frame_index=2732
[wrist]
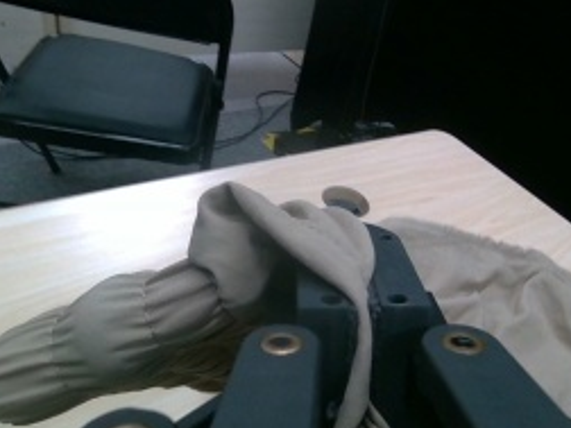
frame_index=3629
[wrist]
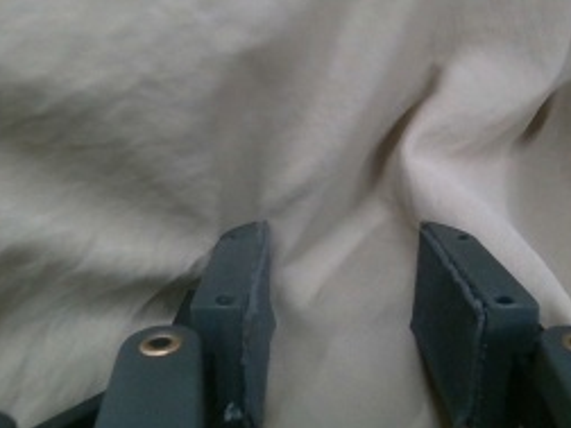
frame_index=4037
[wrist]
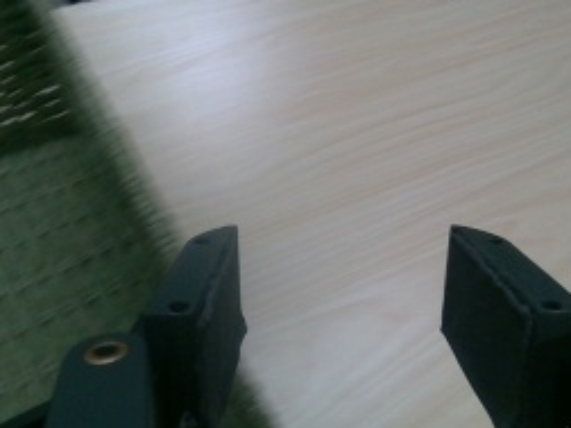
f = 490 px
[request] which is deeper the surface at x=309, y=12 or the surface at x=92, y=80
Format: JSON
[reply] {"value": "surface at x=309, y=12"}
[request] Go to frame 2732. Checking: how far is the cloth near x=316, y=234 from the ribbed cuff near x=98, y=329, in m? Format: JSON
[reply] {"value_m": 0.047}
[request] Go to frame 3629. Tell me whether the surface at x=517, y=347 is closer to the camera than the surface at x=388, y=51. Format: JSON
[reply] {"value": true}
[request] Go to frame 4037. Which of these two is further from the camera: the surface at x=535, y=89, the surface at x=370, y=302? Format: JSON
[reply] {"value": "surface at x=535, y=89"}
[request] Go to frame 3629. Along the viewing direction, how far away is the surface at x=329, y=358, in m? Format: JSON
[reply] {"value_m": 0.092}
